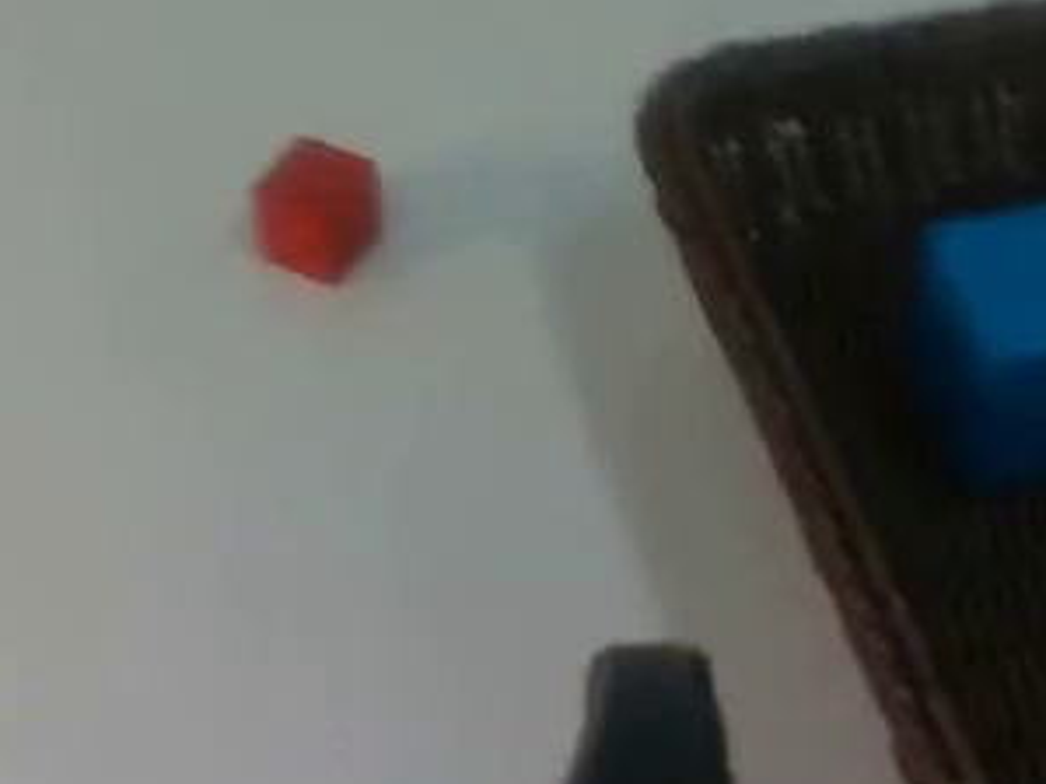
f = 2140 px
the small red block @ <320, 204> or the small blue cube @ <1040, 320> nearer to camera
Answer:
the small blue cube
Between the small red block @ <320, 204> and the small blue cube @ <1040, 320>, what's the distance (inches)? No need to be exact.
Answer:
8 inches
